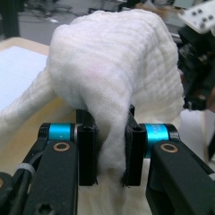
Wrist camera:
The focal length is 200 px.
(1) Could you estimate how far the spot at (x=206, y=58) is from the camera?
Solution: Depth: 0.264 metres.
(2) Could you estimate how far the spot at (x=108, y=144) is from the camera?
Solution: Depth: 0.086 metres.
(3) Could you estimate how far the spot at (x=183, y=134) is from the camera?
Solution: Depth: 0.367 metres.
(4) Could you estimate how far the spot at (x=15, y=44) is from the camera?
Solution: Depth: 0.543 metres.
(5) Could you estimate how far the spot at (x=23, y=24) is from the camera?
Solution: Depth: 2.532 metres.
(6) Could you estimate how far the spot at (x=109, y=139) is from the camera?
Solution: Depth: 0.086 metres.
